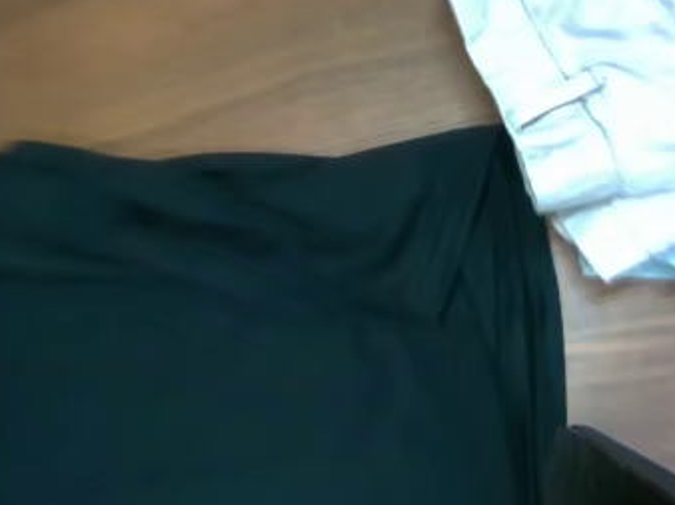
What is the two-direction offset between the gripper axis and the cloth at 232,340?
left: 2.1 centimeters; down: 19.1 centimeters

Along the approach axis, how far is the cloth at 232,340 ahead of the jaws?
around 30.3 centimeters

